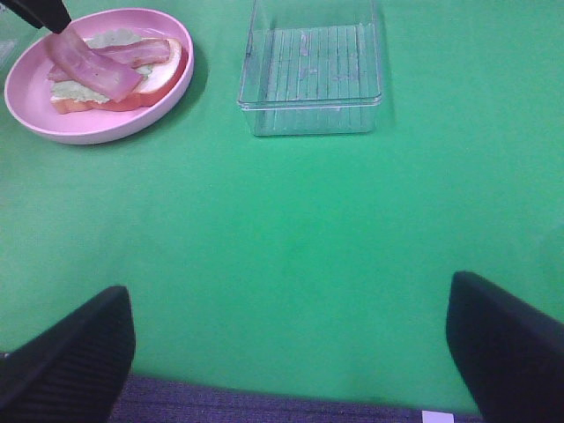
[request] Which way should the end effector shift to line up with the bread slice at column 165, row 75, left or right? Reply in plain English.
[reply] Measured against the claw, the bread slice at column 165, row 75 lies left.
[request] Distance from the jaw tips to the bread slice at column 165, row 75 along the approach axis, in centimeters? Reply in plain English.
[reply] The bread slice at column 165, row 75 lies ahead of the gripper tips, along the gripper axis, by 38.7 cm.
